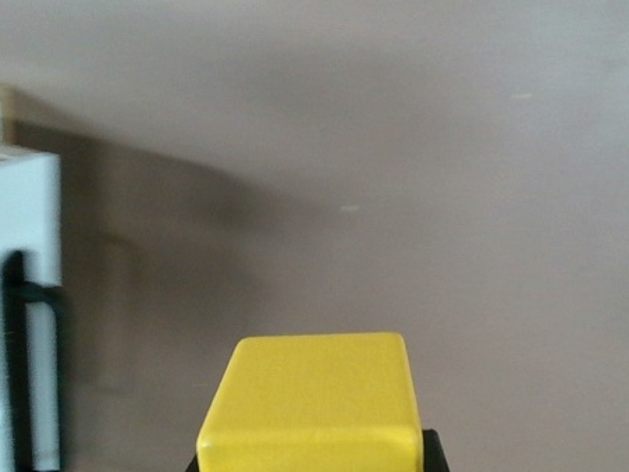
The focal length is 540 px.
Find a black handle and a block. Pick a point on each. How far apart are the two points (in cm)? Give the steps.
Black handle: at (18, 291), depth ~ 32.5 cm
Block: at (309, 443), depth ~ 11.3 cm
Offset in the image plane ~ 19.7 cm
Depth offset = 32.5 - 11.3 = 21.2 cm
Straight-line distance = sqrt(offset in the image plane**2 + depth offset**2) = sqrt(19.7**2 + 21.2**2) = 28.9 cm
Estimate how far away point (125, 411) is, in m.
0.556
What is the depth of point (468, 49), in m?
0.380
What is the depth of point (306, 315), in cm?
47.7
